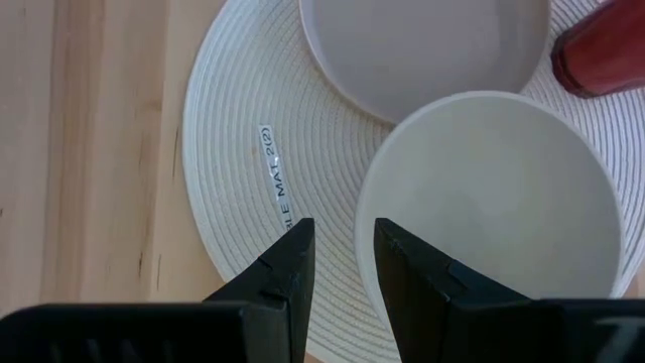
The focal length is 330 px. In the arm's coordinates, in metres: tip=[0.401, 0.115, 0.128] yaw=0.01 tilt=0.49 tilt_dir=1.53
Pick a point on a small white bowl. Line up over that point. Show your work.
Small white bowl: pixel (488, 218)
Going straight down, the gripper lands at: (333, 230)
Error right in the image ≈ 0.114 m
Error up in the image ≈ 0.009 m
Image right, in the arm's axes = (cos(yaw), sin(yaw)) = (cos(0.01), sin(0.01)) = (1.000, 0.010)
Image up, in the arm's axes = (-sin(yaw), cos(yaw)) = (-0.010, 1.000)
Move = error right · image right + error up · image up = 0.114 · (1.000, 0.010) + 0.009 · (-0.010, 1.000) = (0.114, 0.010) m
Target = tip + move = (0.401, 0.115) + (0.114, 0.010) = (0.515, 0.125) m
Length of the move = √(0.114² + 0.010²) = 0.114 m
Lined up before the move (within 0.02 m)? 0.114 ≥ 0.02, so no
